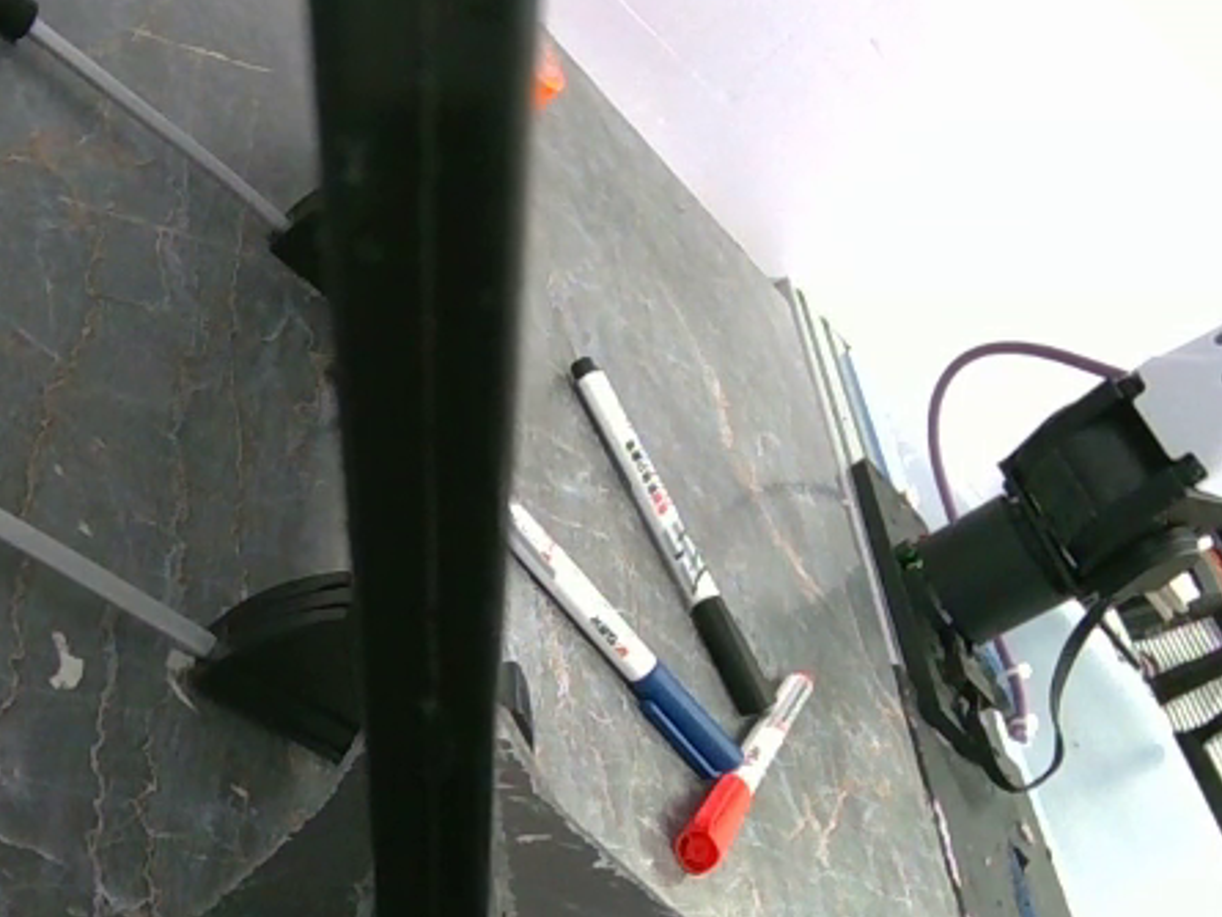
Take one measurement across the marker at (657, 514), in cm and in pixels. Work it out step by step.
Actual size: about 14.0 cm
Edges: (576, 360), (762, 712)
Apparent size = sqrt((762 - 576)^2 + (712 - 360)^2) = 398 px
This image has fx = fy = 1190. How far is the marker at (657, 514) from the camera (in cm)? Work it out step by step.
Distance from the camera = focal length * actual size / apparent size = 1190 * 14.0 / 398 = 41.9 cm
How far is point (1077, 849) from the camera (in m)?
0.606
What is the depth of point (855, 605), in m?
0.554
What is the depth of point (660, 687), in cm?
34.4
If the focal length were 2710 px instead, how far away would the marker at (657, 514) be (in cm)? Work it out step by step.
Distance from the camera = focal length * actual size / apparent size = 2710 * 14.0 / 398 = 95.3 cm
